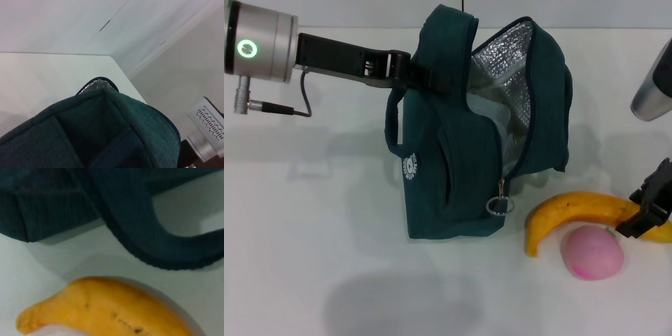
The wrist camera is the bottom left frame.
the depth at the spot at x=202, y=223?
24.4 centimeters
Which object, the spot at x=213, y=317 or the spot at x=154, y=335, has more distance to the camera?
The spot at x=213, y=317
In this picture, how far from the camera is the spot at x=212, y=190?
25.1 centimeters
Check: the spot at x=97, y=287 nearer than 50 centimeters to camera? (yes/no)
Yes
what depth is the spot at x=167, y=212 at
25.0 centimeters
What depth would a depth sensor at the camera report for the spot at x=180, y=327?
18.6 centimeters
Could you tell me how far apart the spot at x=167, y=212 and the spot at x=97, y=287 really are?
7.9 centimeters
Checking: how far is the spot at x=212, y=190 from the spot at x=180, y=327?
10.8 centimeters
